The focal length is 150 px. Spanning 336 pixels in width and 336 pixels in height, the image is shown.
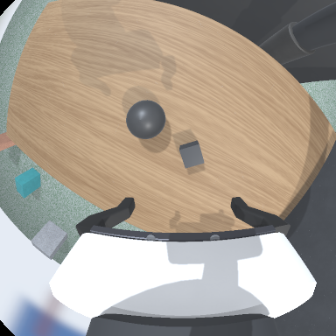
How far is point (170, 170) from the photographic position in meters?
0.303

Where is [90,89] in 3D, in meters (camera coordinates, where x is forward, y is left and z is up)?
(0.256, 0.170, 0.165)

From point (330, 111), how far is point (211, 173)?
6.332 feet

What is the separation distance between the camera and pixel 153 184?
0.319 m

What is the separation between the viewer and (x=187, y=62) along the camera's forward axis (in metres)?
0.221

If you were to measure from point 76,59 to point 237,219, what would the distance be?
1.831 feet

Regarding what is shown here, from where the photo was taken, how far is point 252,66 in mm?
203

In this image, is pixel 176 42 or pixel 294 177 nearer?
pixel 176 42

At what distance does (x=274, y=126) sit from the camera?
24.0 cm

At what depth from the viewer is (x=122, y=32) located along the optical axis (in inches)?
8.04

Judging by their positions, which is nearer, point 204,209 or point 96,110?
point 96,110

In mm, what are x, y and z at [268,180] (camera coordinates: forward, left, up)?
(284, -233, -28)

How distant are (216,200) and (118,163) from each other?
0.234 metres

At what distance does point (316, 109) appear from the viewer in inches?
7.97

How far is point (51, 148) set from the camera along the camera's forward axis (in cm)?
31.9

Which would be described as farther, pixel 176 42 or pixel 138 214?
pixel 138 214

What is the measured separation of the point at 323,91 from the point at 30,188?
379.2 cm
